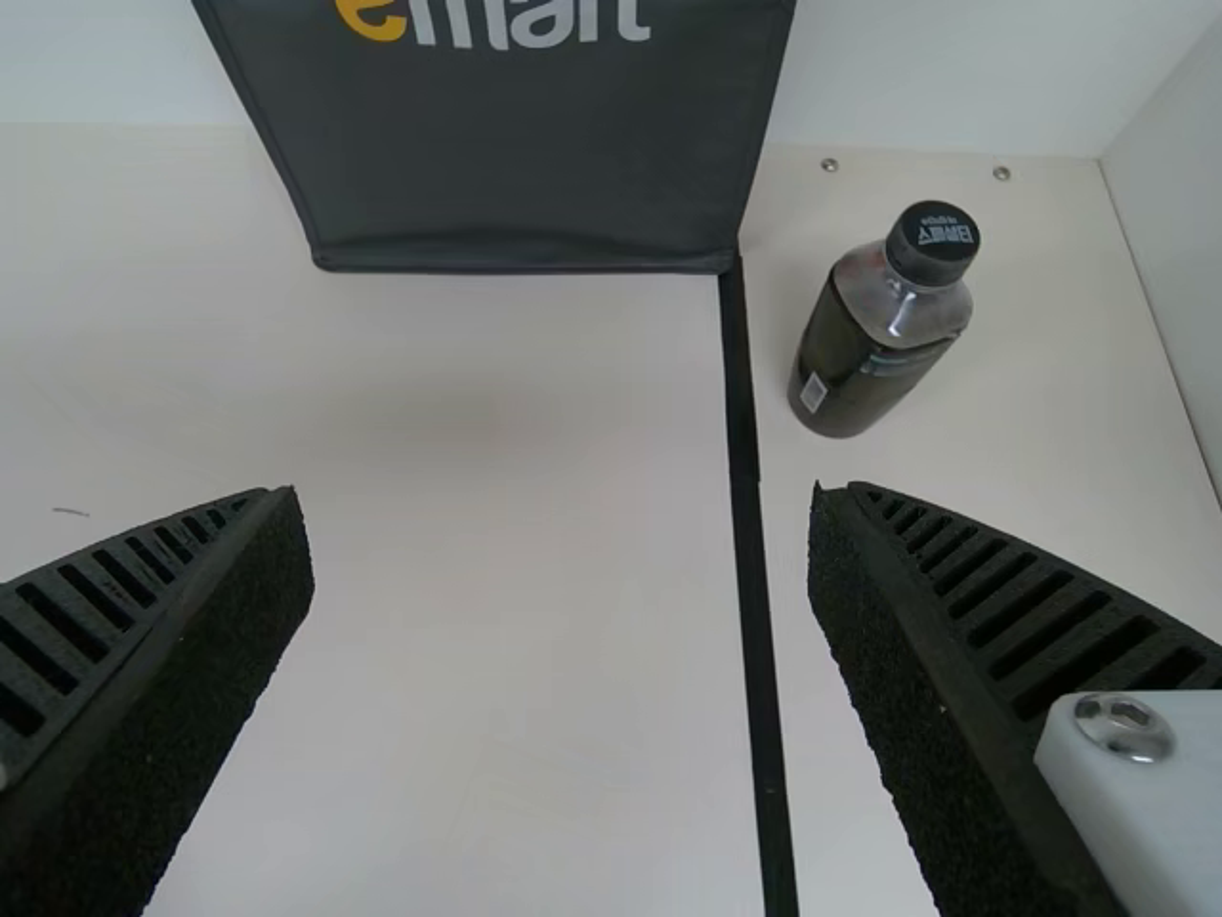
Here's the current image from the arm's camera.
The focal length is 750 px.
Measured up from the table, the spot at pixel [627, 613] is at zero centimetres.
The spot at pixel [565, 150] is eleven centimetres above the table.
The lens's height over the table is forty-three centimetres.
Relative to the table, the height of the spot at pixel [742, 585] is zero centimetres.
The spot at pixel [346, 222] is four centimetres above the table.
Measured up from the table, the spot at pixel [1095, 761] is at thirty-seven centimetres.
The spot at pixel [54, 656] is thirty-five centimetres above the table.
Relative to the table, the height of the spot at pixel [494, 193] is eight centimetres.
